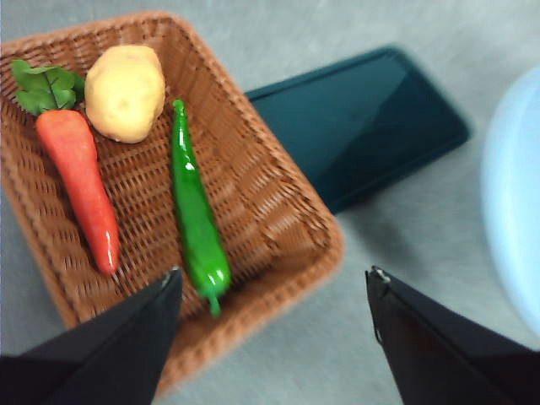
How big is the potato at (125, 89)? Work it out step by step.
Real size ≈ 8.4 cm
Edge pixels: (125, 45), (125, 142)
Size in the image = 142 − 45 = 97 px
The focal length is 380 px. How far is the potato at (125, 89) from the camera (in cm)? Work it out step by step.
Depth = focal length × real size / size in the image = 380 × 8.4 / 97 = 32.9 cm
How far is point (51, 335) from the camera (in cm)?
28.4
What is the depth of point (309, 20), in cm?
50.4
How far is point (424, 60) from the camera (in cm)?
52.0
